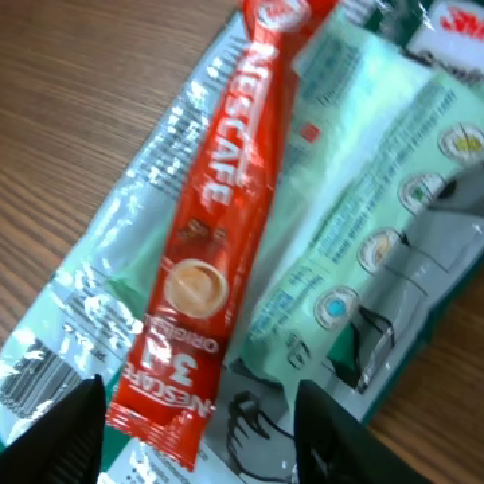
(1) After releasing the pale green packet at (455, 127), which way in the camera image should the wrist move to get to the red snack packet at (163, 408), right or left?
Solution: left
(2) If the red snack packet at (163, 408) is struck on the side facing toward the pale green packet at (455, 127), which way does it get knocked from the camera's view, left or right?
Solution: left
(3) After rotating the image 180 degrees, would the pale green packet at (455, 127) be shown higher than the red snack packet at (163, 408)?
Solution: no
